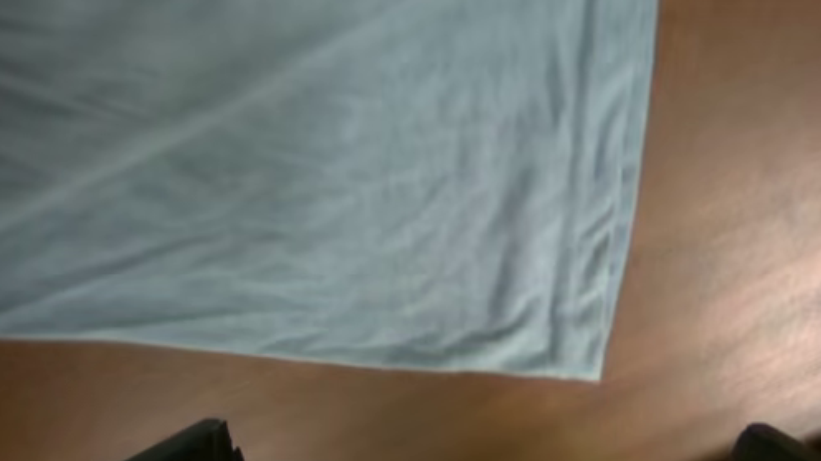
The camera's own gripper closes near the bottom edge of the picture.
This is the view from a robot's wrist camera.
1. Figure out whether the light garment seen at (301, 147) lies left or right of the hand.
Left, as far as I can tell.
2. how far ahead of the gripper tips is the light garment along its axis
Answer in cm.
15.2 centimetres forward.
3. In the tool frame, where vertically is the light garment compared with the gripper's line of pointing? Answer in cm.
Around 1.7 centimetres up, I think.
